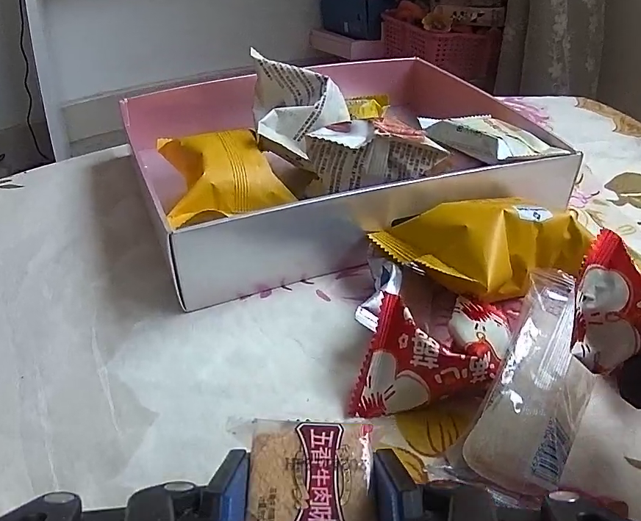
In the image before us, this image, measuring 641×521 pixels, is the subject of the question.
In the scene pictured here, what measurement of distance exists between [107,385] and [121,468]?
0.144 feet

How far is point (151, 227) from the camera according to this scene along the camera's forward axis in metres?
0.314

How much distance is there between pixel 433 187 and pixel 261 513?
193 mm

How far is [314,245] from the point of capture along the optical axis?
0.877ft

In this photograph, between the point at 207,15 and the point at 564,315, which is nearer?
the point at 564,315

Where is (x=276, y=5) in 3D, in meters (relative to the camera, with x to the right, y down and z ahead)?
(-0.102, -0.615, 1.212)

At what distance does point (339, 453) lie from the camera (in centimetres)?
13.9

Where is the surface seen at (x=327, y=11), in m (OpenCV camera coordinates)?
(0.019, -0.607, 1.234)

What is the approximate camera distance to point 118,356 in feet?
0.764

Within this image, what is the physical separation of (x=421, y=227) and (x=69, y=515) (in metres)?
0.208

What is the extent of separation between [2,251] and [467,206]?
10.43 inches

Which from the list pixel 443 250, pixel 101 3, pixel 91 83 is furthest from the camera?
pixel 91 83

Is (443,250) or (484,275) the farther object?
(443,250)

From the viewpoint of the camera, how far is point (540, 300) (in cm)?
22.9

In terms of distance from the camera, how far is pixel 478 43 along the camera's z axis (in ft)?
3.303

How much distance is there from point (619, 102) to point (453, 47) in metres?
0.368

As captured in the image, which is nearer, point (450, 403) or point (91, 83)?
point (450, 403)

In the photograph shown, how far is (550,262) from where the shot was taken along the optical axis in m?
0.259

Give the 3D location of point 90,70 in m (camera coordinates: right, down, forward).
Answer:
(-0.508, -0.443, 1.108)

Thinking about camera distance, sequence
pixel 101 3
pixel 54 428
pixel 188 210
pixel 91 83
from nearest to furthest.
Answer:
pixel 54 428, pixel 188 210, pixel 101 3, pixel 91 83

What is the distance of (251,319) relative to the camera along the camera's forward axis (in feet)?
0.839

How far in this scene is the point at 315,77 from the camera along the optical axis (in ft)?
1.070

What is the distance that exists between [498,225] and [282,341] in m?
0.110
